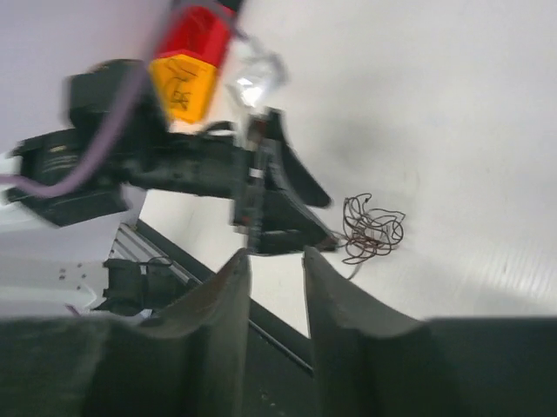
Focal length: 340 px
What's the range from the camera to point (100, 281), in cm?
Depth: 51.5 centimeters.
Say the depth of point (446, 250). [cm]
Point (446, 250) sits about 35.4 centimeters away.
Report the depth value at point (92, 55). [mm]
Maybe 721 millimeters.
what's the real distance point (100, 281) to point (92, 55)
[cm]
Around 50.6 centimeters, point to point.
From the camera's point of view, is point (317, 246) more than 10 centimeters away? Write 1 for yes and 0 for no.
1
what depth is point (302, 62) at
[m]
0.557 meters from the camera.
